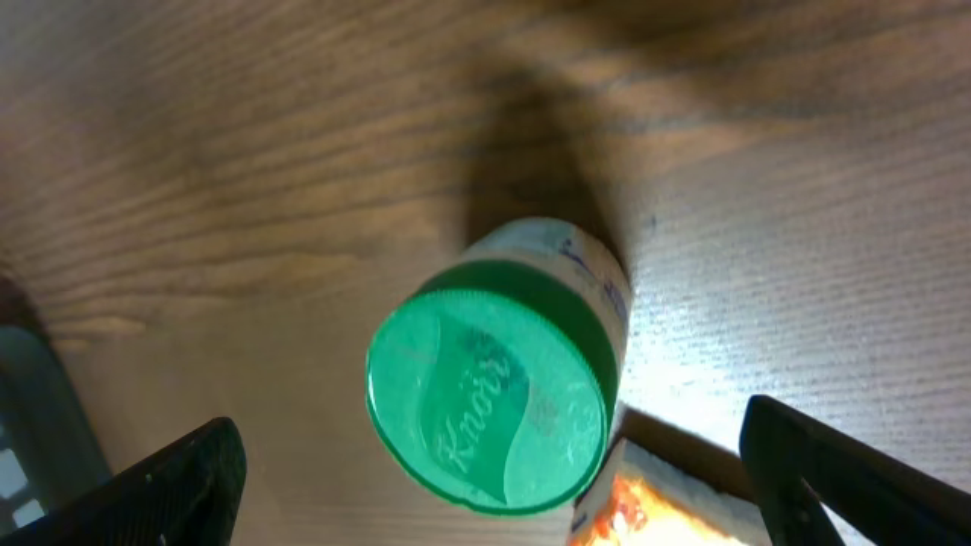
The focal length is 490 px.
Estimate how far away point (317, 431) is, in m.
0.27
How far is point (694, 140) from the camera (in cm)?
16.5
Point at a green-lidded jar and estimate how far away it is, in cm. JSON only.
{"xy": [496, 349], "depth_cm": 11.8}
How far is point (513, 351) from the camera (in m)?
0.12
